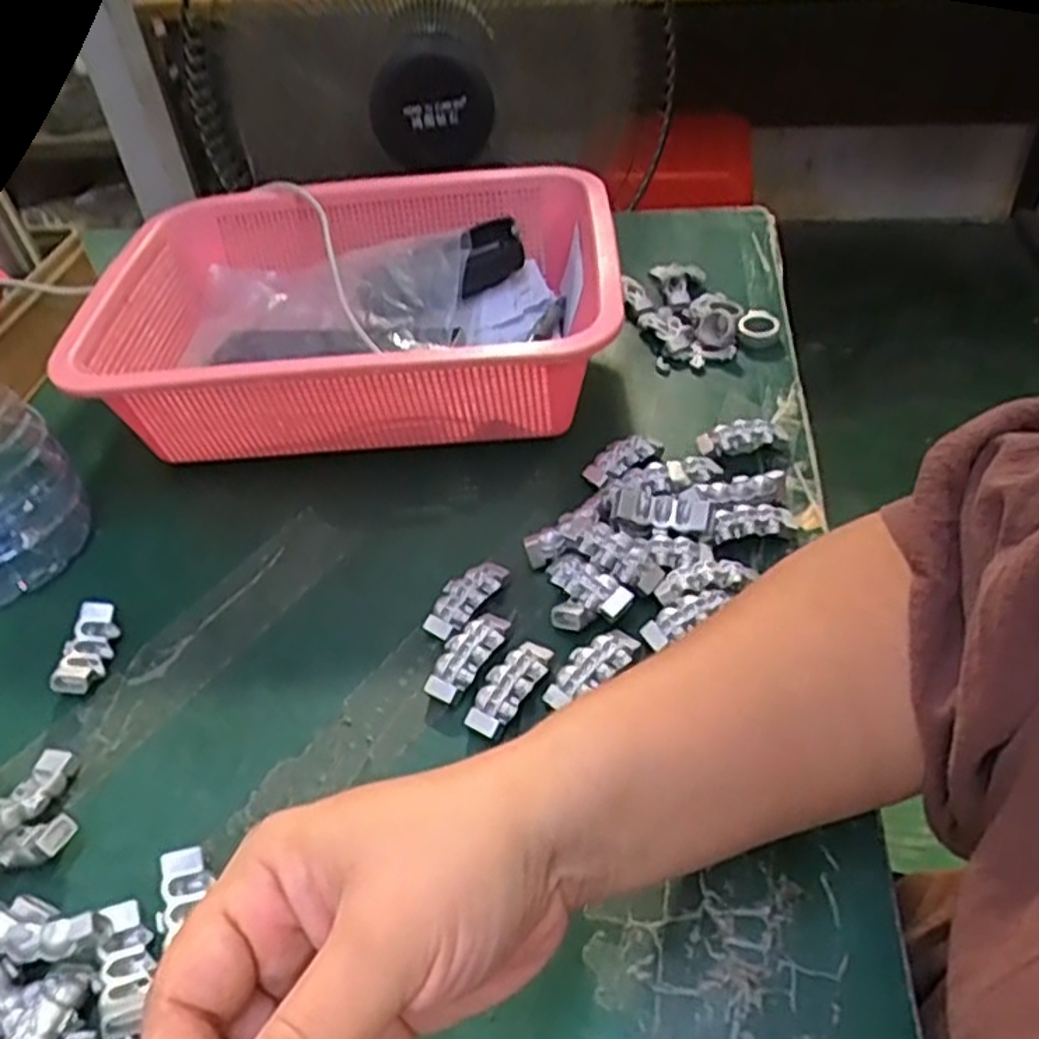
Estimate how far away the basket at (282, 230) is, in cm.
52.8
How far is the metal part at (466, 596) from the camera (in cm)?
40.5
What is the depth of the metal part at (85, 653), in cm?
40.3
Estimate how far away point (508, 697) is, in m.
0.359
